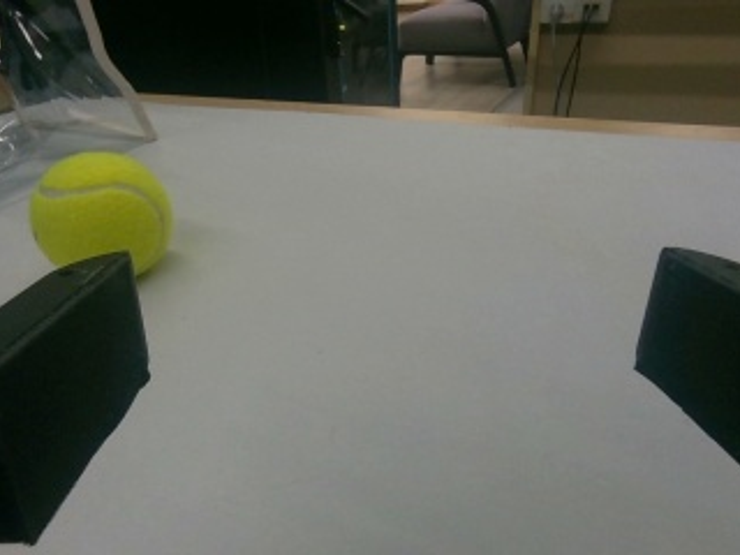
What distance is there between the surface at (375, 516) and the tennis ball seen at (102, 213)? Use centimetres. Answer: 17.8 cm
Give the depth of the surface at (431, 204) relative to the camera. Use centimetres. Answer: 31.2 cm
In this picture, how far from the camera is the surface at (188, 31)? Use centimetres. Answer: 132.5 cm
i need the depth for the tennis ball seen at (102, 213)
Use centimetres. Answer: 22.6 cm
